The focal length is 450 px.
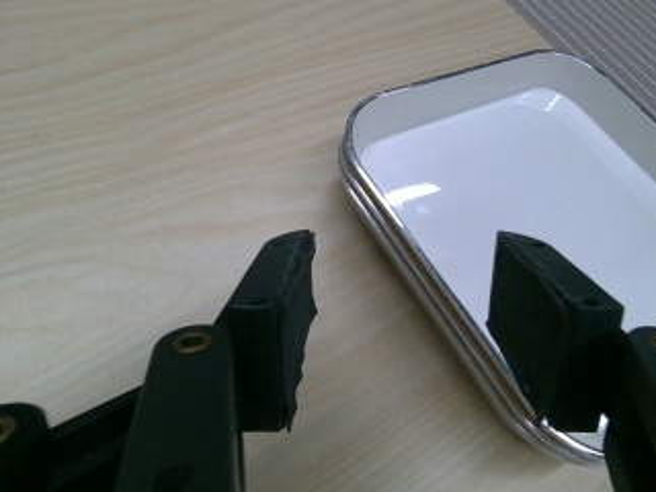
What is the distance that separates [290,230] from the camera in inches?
6.92

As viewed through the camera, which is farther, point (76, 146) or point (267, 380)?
point (76, 146)

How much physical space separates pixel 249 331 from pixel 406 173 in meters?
0.14

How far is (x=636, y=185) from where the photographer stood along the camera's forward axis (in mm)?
208

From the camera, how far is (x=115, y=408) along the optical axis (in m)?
0.07

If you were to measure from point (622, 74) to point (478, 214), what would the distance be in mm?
178

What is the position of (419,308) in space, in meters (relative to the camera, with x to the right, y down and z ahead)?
(0.035, 0.024, 0.167)

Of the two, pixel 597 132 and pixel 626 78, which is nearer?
pixel 597 132

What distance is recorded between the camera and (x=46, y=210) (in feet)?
0.54

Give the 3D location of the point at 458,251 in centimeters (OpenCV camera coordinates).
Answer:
(5.3, 0.2, 17.8)

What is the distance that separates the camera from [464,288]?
6.69 inches

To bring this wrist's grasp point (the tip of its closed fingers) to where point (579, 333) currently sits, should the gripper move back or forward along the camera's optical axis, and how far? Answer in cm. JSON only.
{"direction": "back", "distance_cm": 4.2}

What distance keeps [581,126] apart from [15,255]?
255 mm

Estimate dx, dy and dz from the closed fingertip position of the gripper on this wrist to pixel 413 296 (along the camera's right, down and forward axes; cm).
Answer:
(1.3, 1.2, 5.7)

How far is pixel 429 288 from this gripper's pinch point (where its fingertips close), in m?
0.04

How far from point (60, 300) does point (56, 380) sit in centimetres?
2.6

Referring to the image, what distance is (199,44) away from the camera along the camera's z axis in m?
0.22

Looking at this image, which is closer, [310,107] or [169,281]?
[169,281]

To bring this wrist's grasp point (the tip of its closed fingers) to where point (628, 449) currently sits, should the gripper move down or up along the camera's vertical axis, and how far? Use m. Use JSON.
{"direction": "down", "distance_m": 0.024}

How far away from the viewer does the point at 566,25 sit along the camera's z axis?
290 millimetres

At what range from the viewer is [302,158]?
195mm

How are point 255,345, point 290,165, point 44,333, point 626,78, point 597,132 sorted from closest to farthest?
1. point 255,345
2. point 44,333
3. point 290,165
4. point 597,132
5. point 626,78

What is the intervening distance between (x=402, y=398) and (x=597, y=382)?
85 millimetres

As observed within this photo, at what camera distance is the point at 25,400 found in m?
0.13

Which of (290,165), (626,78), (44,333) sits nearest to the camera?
(44,333)

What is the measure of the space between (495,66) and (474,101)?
0.71 inches

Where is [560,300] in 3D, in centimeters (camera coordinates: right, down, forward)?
(4.0, 0.9, 7.3)
